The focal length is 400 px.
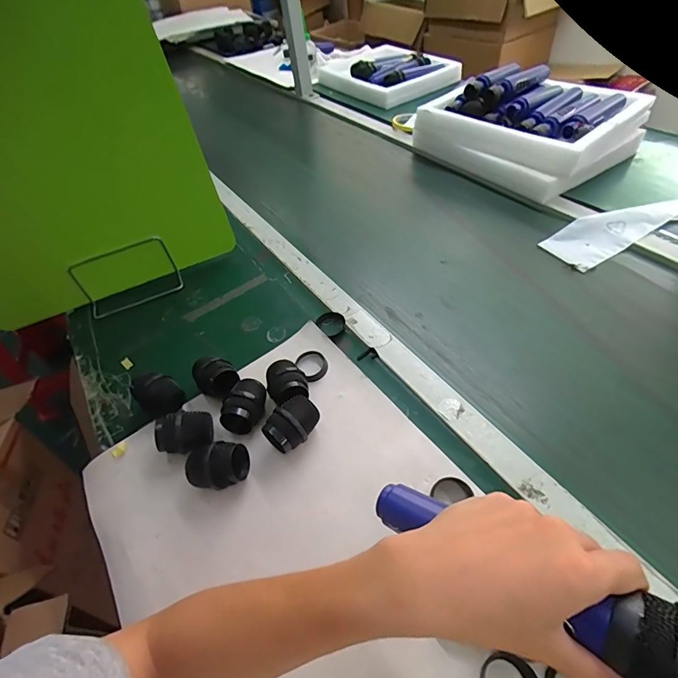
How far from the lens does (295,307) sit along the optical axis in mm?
601

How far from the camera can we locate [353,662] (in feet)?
1.068

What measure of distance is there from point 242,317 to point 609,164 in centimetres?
76.0

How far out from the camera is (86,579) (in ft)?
2.679

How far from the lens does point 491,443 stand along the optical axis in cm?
43.1

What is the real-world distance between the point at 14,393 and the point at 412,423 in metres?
0.919

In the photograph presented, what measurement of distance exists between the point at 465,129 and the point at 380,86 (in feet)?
1.360

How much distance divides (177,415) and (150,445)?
7.4 cm

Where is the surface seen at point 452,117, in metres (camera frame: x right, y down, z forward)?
(0.230, -0.451, 0.805)

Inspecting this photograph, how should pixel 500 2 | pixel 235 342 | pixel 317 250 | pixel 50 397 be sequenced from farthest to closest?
pixel 500 2, pixel 50 397, pixel 317 250, pixel 235 342

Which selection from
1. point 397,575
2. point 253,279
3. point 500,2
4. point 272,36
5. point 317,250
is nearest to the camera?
point 397,575

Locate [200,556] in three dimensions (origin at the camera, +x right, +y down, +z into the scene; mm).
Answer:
(-138, 217, 394)

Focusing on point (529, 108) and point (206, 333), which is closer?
point (206, 333)

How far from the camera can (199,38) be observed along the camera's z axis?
192.9 cm

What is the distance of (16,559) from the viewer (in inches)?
28.17

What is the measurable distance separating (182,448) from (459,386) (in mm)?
335

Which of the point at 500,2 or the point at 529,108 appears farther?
the point at 500,2

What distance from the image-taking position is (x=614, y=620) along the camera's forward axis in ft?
0.670

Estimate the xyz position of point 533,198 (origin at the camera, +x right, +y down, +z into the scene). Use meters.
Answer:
(0.360, -0.261, 0.733)

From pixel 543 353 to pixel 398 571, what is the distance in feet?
1.469

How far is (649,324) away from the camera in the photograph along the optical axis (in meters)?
0.548

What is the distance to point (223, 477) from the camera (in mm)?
415

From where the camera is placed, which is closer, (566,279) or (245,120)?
(566,279)
